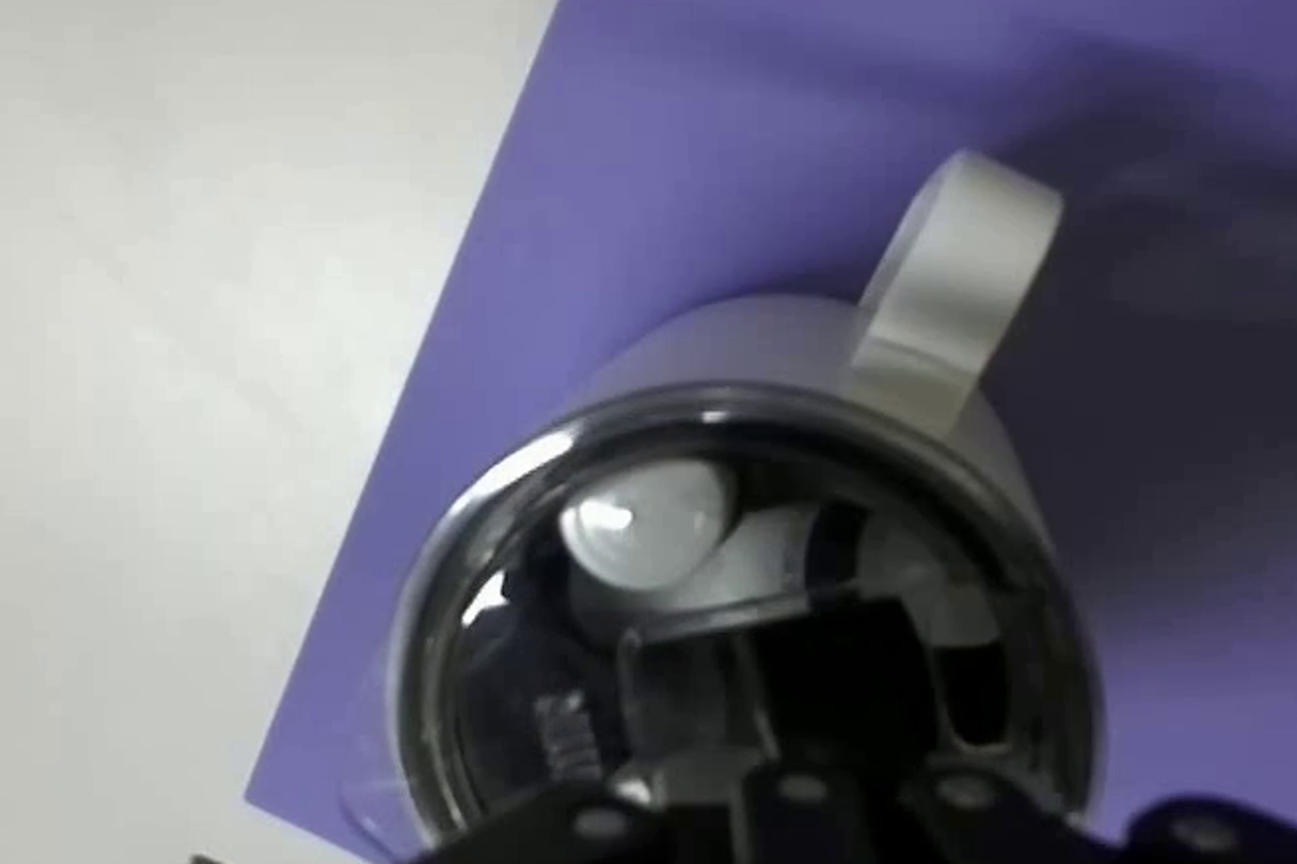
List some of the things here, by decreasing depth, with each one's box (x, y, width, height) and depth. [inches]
1. clear plastic lid: [386, 427, 709, 407]; 7.3 in
2. white mug: [388, 154, 709, 686]; 6.6 in

